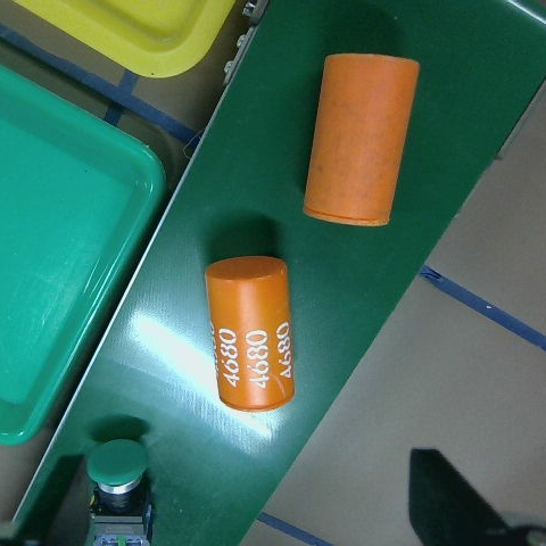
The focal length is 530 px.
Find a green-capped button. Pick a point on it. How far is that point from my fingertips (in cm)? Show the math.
Where the fingertips would meet: at (244, 463), depth ≈ 16.0 cm
Green-capped button: at (118, 461), depth ≈ 33.9 cm
Ahead = object depth - fingertip depth = 33.9 - 16.0 = 17.9 cm
Right of the fingertips ≈ -6.8 cm
Down from the fingertips ≈ 6.3 cm
Straight-line distance = √(ahead² + right² + down²) = √(17.9² + (-6.8)² + 6.3²) = 20.2 cm
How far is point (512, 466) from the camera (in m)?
0.43
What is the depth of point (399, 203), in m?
0.30
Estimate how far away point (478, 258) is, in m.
0.38
